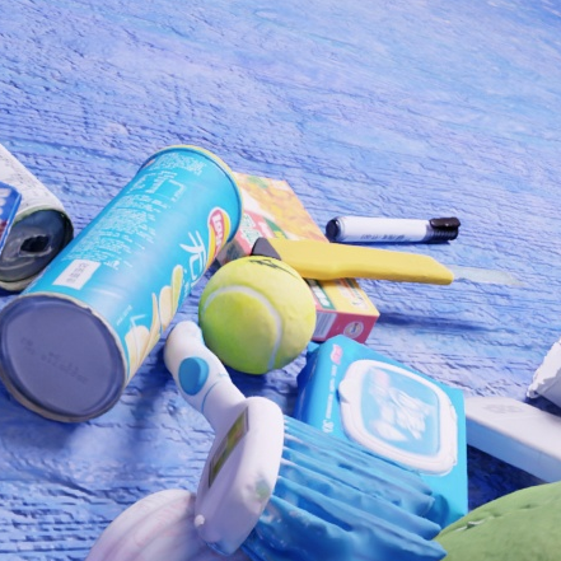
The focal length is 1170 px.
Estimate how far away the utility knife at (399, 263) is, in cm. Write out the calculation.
Edge pixels: (250, 250), (518, 284)
Real size across the line of sight: about 17.4 cm
Apparent size = sqrt((518 - 250)^2 + (284 - 250)^2) = 270 px
Depth = focal length * real size / apparent size = 1170 * 17.4 / 270 = 75.4 cm
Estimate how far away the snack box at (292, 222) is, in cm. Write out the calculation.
Edge pixels: (237, 172), (365, 341)
Real size across the line of sight: about 13.8 cm
Apparent size = sqrt((365 - 237)^2 + (341 - 172)^2) = 212 px
Depth = focal length * real size / apparent size = 1170 * 13.8 / 212 = 76.2 cm
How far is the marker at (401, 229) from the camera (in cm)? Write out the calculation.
Edge pixels: (325, 229), (458, 229)
Real size across the line of sight: about 9.9 cm
Apparent size = 458 - 325 = 133 px
Depth = focal length * real size / apparent size = 1170 * 9.9 / 133 = 87.1 cm
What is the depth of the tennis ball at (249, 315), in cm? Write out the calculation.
Edge pixels: (257, 254), (257, 375)
Real size across the line of sight: about 6.7 cm
Apparent size = 375 - 254 = 121 px
Depth = focal length * real size / apparent size = 1170 * 6.7 / 121 = 64.8 cm
